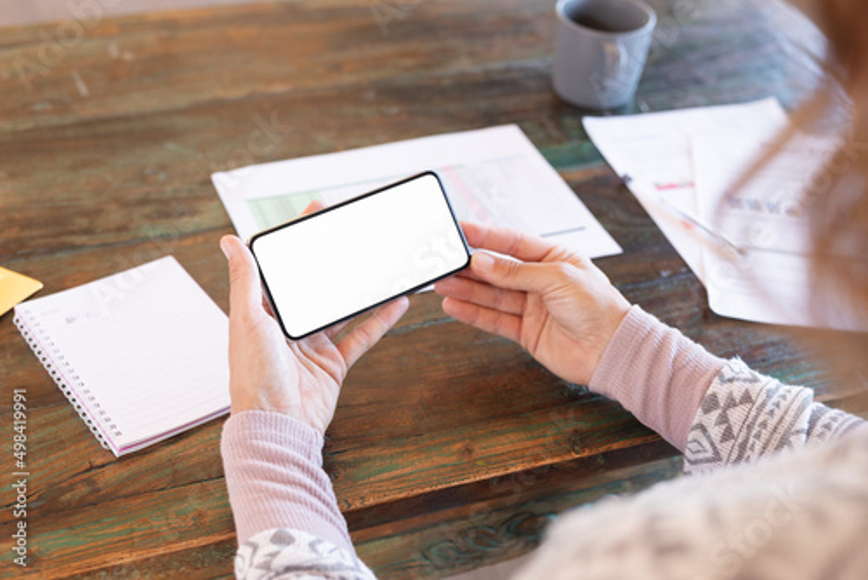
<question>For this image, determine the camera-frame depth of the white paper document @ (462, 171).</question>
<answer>1195 mm</answer>
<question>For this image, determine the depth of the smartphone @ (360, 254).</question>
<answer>989 mm</answer>
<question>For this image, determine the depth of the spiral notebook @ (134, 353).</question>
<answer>978 mm</answer>
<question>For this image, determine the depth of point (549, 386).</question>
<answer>1014 mm</answer>
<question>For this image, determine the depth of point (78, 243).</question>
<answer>1067 mm</answer>
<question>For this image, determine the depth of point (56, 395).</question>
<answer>949 mm</answer>
